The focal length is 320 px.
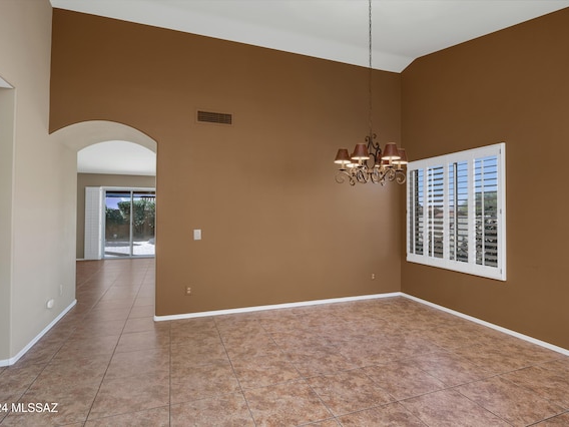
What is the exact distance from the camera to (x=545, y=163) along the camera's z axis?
135 inches

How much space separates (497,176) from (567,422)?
264cm

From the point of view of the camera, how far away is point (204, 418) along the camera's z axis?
227 cm

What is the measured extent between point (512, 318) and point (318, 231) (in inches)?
108

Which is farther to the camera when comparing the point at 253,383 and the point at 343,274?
the point at 343,274

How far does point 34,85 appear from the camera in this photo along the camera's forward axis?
3.46 meters

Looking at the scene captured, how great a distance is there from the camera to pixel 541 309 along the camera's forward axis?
3.49 m

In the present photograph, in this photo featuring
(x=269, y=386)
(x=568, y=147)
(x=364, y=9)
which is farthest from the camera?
(x=364, y=9)

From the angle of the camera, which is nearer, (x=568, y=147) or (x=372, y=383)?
(x=372, y=383)

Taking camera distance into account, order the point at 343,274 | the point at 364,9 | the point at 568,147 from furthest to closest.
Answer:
1. the point at 343,274
2. the point at 364,9
3. the point at 568,147

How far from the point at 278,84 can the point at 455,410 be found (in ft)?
14.6

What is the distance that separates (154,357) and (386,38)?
16.5 feet

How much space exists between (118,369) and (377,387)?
2336mm

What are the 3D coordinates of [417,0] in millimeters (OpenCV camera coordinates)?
(1543, -2469, 3660)

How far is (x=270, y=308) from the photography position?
4.78 meters

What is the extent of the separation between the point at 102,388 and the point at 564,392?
3.80 meters

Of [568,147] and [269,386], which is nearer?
[269,386]

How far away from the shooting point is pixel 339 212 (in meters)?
5.17

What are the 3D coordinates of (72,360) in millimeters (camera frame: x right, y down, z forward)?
(-2071, 1438, 3178)

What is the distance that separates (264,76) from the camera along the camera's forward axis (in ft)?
15.7

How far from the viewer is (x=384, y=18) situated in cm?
407

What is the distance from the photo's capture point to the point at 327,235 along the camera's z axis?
5093 millimetres

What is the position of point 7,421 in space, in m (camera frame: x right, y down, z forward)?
(-1.92, 1.44, 2.27)
